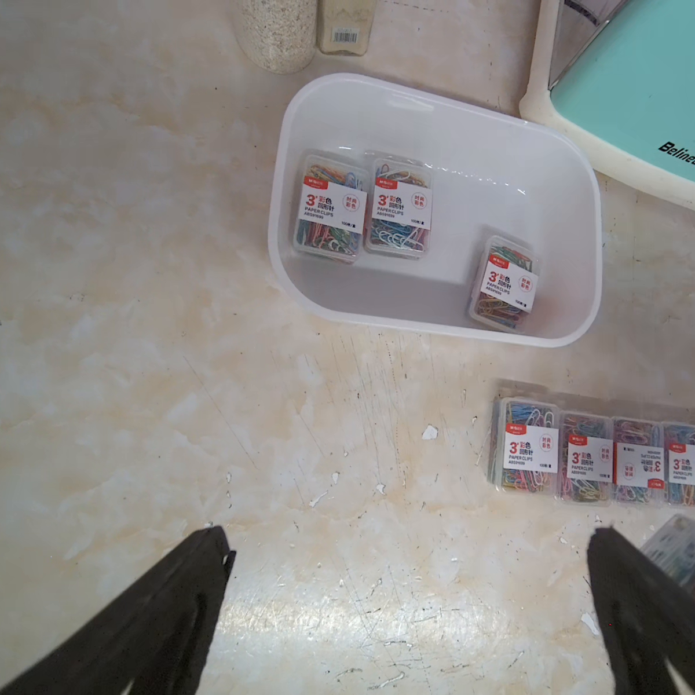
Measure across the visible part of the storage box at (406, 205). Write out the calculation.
True size ≈ 24.4 cm
Endpoints: (272, 188), (602, 232)
Size in the image = √((602 - 272)² + (232 - 188)²) = 333 px
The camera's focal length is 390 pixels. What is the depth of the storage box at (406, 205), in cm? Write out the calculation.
Depth = focal length × true size / size in the image = 390 × 24.4 / 333 = 28.6 cm
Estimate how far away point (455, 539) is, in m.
0.306
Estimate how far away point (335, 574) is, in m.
0.281
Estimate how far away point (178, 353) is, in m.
0.276
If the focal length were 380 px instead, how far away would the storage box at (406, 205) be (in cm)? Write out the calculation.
Depth = focal length × true size / size in the image = 380 × 24.4 / 333 = 27.8 cm
